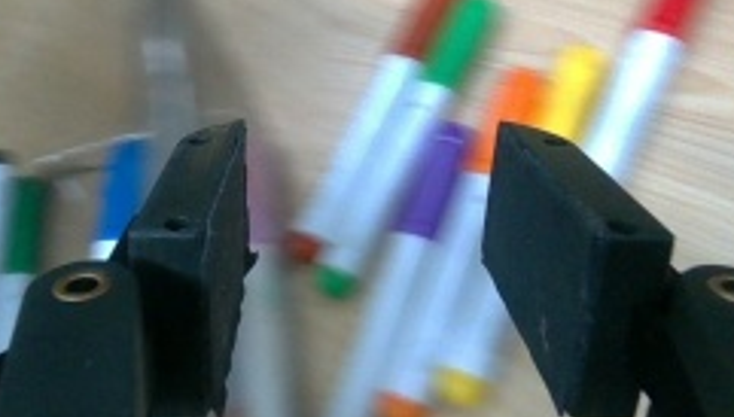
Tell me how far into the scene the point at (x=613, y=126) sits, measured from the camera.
23.6 cm

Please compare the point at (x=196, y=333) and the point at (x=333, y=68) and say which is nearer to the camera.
the point at (x=196, y=333)

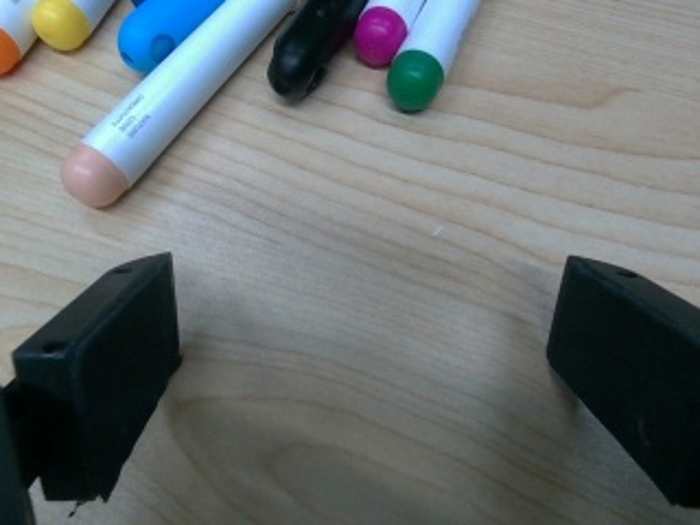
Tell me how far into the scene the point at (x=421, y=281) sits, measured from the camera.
11.2 cm

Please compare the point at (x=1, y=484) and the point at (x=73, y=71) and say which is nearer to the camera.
the point at (x=1, y=484)

